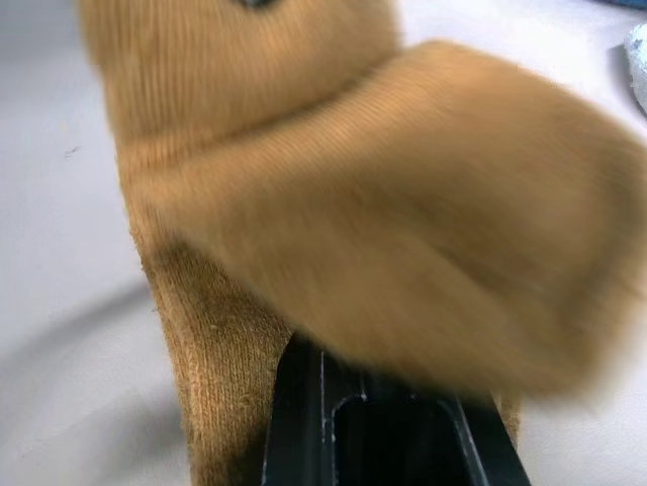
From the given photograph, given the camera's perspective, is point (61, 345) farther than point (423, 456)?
Yes

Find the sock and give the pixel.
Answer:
(354,203)

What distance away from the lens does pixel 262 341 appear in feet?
0.254

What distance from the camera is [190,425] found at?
78 millimetres

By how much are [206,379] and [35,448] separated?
4.5 cm

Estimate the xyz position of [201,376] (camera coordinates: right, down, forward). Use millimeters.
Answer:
(-23, 26, 78)

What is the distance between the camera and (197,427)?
0.076m

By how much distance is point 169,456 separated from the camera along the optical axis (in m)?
0.081

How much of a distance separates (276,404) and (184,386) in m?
0.028

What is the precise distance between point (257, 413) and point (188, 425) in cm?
1.5

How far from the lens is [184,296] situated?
0.082 m

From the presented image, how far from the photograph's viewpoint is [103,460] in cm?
8.5

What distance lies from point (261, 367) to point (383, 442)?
0.027 metres

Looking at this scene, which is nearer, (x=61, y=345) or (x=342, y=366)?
(x=342, y=366)

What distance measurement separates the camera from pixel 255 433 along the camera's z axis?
0.075m

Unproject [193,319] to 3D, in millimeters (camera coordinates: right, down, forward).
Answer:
(-25, 15, 81)

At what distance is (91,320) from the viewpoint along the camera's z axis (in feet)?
0.318
